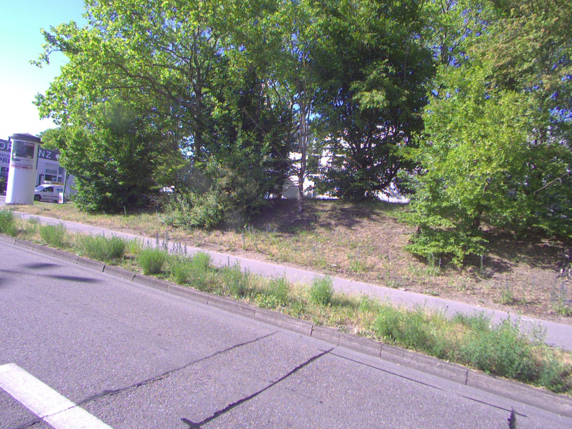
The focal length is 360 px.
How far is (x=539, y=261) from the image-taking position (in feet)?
31.6

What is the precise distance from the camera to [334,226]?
13113mm

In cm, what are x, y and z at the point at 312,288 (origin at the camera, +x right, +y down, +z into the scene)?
(50, 139, 708)

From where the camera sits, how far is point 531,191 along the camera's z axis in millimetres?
9958

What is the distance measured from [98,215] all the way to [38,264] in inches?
385

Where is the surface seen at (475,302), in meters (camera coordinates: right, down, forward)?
(4.17, 1.87, 8.03)

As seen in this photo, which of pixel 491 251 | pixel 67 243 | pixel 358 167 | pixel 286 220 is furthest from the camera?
pixel 358 167

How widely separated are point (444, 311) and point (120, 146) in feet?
50.7

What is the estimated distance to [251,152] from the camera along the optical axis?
1607 centimetres

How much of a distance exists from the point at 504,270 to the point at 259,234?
7499 mm

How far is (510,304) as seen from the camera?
25.8 feet

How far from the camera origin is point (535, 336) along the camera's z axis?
573 cm

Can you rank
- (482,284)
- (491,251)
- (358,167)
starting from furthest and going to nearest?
1. (358,167)
2. (491,251)
3. (482,284)

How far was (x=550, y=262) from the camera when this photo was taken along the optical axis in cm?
949

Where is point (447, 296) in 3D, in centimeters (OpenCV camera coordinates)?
(367, 181, 830)

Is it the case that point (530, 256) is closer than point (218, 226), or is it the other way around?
point (530, 256)

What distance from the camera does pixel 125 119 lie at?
15.8 meters

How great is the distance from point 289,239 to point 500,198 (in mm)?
6237

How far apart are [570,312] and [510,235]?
401 cm

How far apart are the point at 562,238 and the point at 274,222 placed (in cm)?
901

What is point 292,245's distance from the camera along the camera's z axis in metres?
11.9

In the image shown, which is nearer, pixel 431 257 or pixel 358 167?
pixel 431 257
